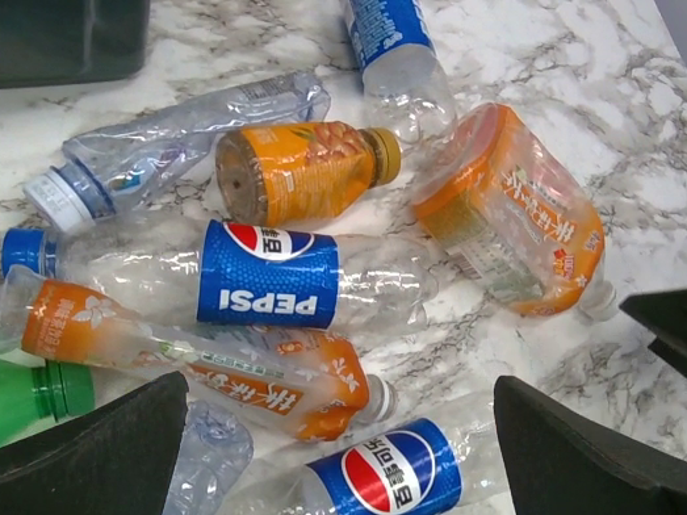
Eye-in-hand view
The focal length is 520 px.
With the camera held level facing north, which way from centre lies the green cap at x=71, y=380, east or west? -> west
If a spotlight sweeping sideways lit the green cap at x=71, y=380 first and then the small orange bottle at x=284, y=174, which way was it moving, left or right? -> right
